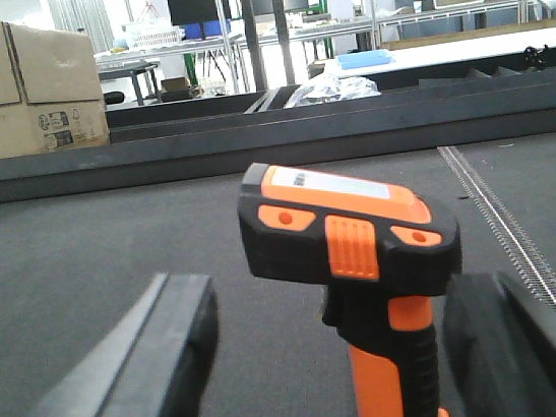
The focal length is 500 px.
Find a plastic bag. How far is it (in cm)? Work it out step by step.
Position in the image: (323, 87)
Edges: (294, 92), (372, 81)
Apparent size = sqrt((372 - 294)**2 + (92 - 81)**2) = 79 px
Real size ~ 25.7 cm
Distance = focal length * real size / apparent size = 500 * 25.7 / 79 = 162.7 cm
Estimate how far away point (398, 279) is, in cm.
21.3
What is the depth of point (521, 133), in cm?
80.0
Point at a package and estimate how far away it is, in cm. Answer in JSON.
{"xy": [51, 91], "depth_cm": 92.5}
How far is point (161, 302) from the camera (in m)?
0.10
